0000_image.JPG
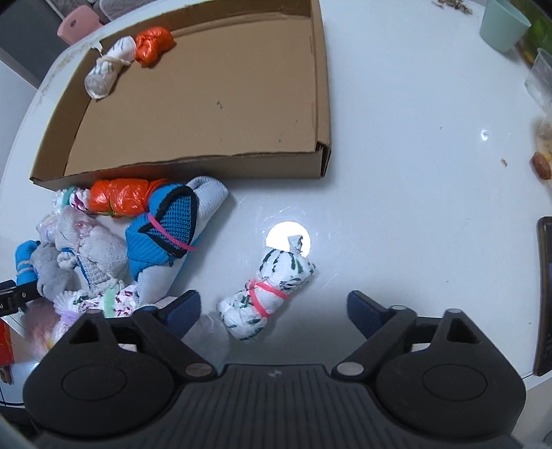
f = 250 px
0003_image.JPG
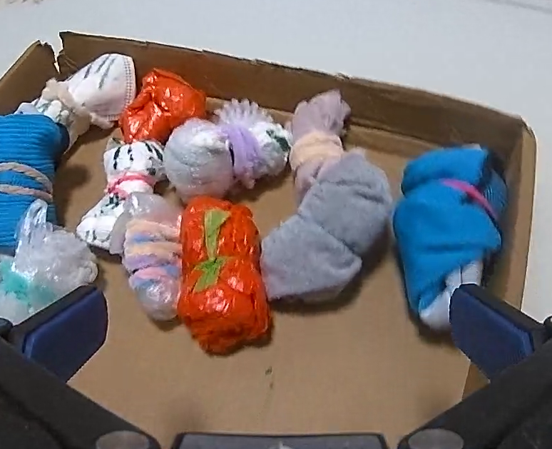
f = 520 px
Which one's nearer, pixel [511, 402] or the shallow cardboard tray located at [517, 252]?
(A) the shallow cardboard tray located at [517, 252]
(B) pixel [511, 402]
B
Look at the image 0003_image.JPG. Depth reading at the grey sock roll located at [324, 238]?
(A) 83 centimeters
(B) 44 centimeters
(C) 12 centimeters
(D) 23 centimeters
D
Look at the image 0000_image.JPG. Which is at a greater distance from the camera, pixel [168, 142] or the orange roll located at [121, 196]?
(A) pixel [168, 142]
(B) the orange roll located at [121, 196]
A
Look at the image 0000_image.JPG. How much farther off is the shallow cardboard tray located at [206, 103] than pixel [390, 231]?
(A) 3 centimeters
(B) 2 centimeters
A
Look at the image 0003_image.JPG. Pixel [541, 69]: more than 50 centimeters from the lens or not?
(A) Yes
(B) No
B
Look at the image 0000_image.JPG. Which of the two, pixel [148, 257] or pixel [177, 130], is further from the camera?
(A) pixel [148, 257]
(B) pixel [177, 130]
B
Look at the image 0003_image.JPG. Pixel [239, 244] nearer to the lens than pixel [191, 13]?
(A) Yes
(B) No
A
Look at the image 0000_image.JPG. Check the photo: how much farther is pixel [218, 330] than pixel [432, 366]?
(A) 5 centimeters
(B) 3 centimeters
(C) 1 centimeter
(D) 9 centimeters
D
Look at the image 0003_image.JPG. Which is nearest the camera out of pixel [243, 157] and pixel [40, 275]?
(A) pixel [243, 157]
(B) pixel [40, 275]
B
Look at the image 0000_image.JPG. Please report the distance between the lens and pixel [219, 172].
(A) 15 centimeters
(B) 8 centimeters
A
